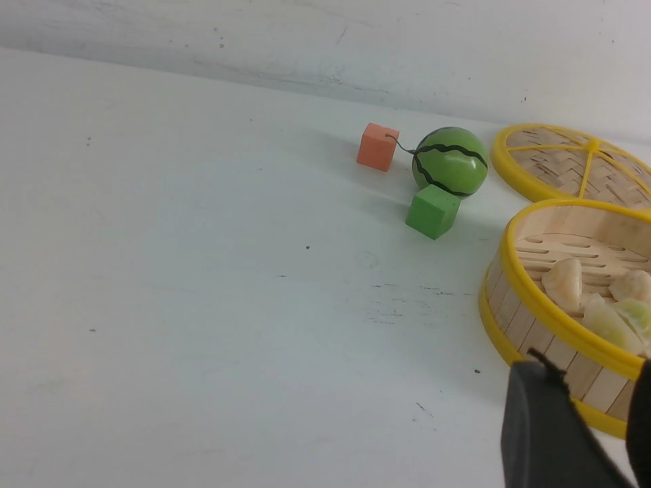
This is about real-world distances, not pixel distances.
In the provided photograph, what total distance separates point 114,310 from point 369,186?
0.301 m

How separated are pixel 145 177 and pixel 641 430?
0.533 meters

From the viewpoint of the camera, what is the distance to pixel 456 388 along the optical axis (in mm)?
431

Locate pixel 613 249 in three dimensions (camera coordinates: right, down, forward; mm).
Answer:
(272, 5, 568)

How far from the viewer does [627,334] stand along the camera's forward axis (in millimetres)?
435

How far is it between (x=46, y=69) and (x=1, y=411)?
0.491 meters

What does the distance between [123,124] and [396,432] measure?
0.442 metres

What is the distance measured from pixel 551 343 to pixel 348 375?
5.67 inches

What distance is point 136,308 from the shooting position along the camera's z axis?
1.451 feet

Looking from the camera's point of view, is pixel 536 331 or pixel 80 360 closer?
pixel 80 360

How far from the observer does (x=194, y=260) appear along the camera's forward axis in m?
0.496

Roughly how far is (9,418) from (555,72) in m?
0.746

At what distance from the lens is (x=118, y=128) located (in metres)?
0.647

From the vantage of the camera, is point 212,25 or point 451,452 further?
point 212,25

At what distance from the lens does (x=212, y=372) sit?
407 mm

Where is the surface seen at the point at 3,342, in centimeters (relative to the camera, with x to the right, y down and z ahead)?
(-20.3, 6.2, 39.9)

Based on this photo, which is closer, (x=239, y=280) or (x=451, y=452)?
(x=451, y=452)

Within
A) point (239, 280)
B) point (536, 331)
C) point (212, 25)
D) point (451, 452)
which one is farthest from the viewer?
point (212, 25)

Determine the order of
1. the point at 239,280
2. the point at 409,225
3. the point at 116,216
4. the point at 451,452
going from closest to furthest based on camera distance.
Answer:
1. the point at 451,452
2. the point at 239,280
3. the point at 116,216
4. the point at 409,225

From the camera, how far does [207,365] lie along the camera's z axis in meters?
0.410

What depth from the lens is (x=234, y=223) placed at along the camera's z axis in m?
0.547

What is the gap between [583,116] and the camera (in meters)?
0.856

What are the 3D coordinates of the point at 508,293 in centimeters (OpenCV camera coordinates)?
(13.9, 3.8, 45.7)
